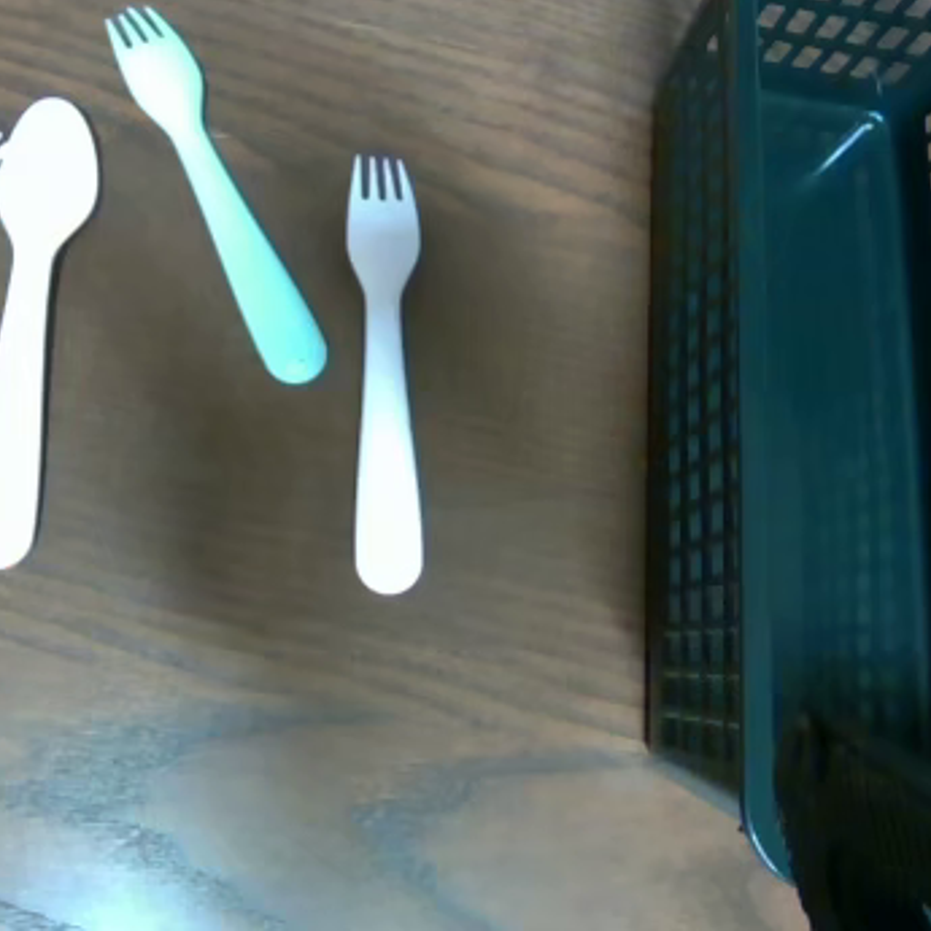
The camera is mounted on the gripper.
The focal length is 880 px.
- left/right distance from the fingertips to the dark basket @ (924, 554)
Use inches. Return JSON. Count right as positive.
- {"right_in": 8.0}
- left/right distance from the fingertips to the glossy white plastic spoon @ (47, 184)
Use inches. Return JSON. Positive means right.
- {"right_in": -4.2}
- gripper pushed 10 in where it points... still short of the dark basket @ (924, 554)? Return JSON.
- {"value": false}
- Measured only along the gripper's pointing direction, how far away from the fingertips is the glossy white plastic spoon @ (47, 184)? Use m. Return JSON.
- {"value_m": 0.241}
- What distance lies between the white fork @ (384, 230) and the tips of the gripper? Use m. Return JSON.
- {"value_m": 0.246}
